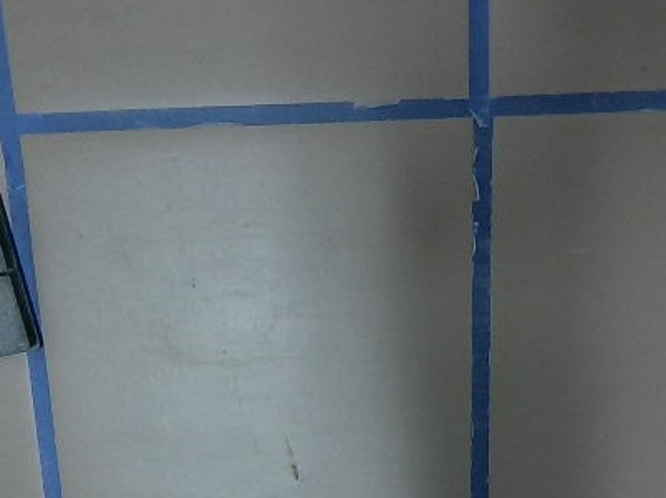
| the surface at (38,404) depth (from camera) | 42.3 centimeters |
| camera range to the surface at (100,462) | 42.7 centimeters |
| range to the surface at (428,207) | 39.9 centimeters |
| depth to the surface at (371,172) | 39.7 centimeters |
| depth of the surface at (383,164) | 39.7 centimeters |
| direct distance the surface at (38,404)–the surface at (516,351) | 26.4 centimeters |
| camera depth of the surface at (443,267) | 40.4 centimeters |
